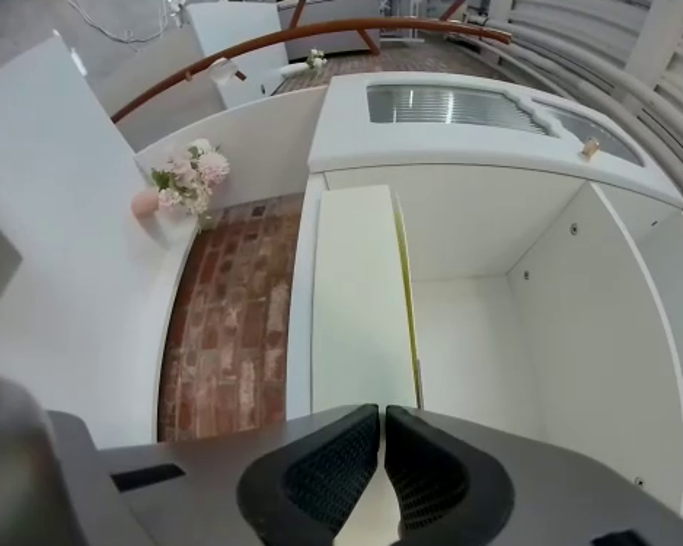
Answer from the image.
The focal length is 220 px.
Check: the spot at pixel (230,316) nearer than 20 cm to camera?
No.
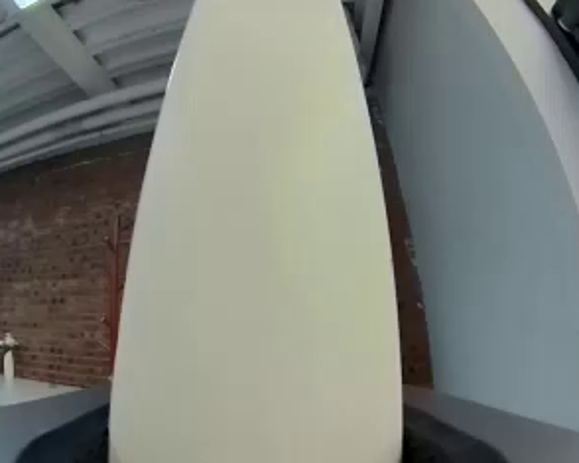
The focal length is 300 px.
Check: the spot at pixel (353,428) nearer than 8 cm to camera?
Yes.
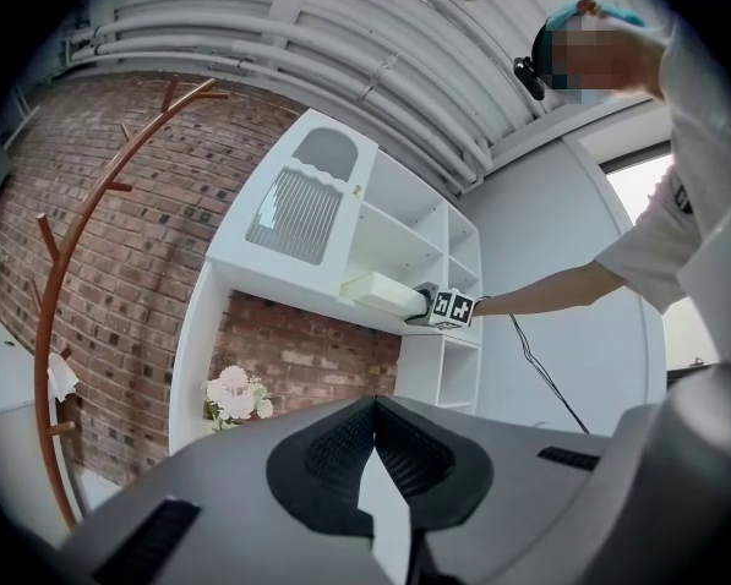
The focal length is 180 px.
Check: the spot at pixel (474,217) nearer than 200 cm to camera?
Yes.
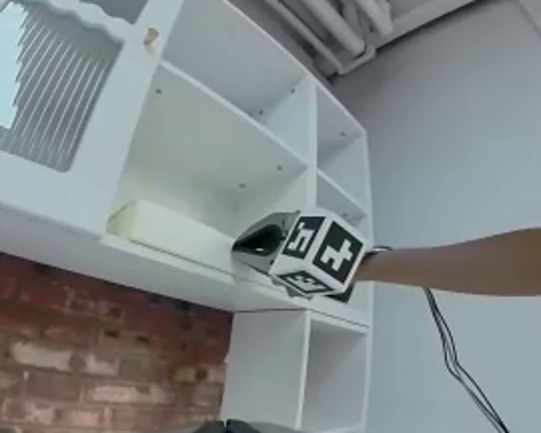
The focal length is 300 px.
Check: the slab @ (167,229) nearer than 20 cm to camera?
No.
